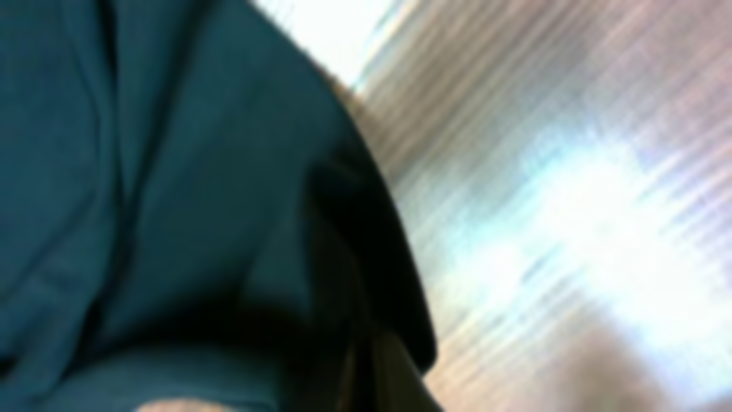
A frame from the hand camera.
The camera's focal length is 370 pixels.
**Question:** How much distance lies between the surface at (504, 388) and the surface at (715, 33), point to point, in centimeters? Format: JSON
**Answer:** {"estimate_cm": 22.0}

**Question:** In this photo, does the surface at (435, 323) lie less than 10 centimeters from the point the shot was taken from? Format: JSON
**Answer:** {"estimate": false}

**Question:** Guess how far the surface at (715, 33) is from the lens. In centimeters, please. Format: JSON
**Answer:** {"estimate_cm": 14.2}

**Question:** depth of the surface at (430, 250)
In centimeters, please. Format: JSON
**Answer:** {"estimate_cm": 20.4}

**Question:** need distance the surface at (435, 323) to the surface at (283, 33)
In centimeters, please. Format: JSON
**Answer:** {"estimate_cm": 18.0}

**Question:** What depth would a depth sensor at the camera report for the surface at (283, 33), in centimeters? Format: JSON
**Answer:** {"estimate_cm": 16.1}

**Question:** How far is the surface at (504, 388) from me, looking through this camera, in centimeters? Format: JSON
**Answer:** {"estimate_cm": 24.8}

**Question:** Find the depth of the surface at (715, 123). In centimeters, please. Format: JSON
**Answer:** {"estimate_cm": 15.7}

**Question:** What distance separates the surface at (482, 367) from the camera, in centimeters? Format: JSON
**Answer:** {"estimate_cm": 24.1}

